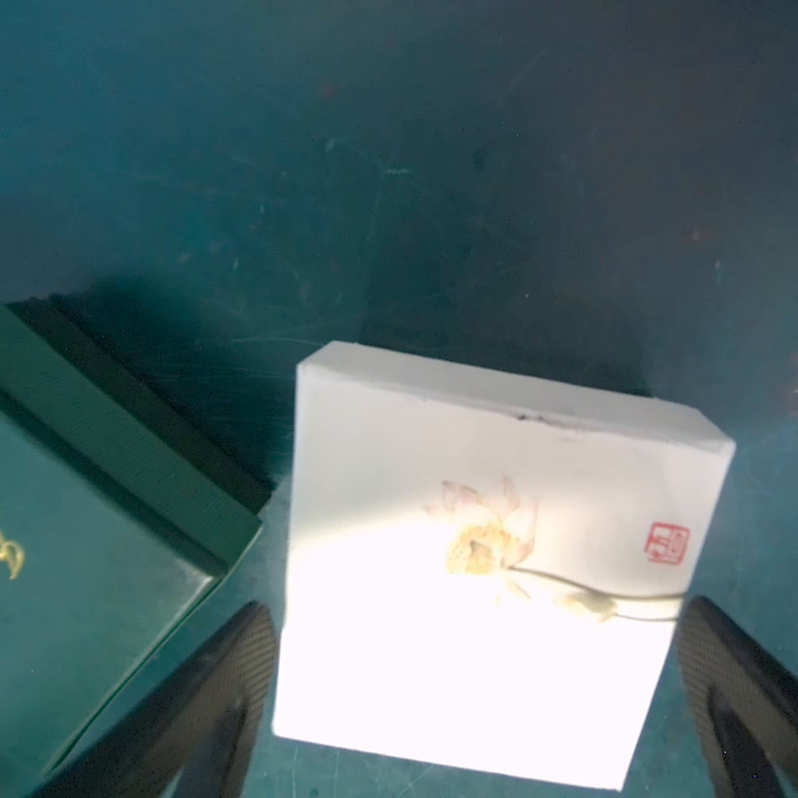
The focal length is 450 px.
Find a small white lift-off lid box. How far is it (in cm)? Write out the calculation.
Pixel: (463, 469)
Edge pixels: (289, 535), (678, 606)
Apparent size = √((678 − 289)² + (606 − 535)²) = 395 px
Real size ≈ 8.4 cm
Depth = focal length × real size ÷ apparent size = 450 × 8.4 ÷ 395 = 9.6 cm
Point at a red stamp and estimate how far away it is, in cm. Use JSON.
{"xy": [667, 536], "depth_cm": 9.2}
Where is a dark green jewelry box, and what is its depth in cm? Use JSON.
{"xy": [38, 511], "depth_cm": 9.7}
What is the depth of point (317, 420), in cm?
8.9
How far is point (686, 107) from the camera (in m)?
0.104
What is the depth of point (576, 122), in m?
0.106
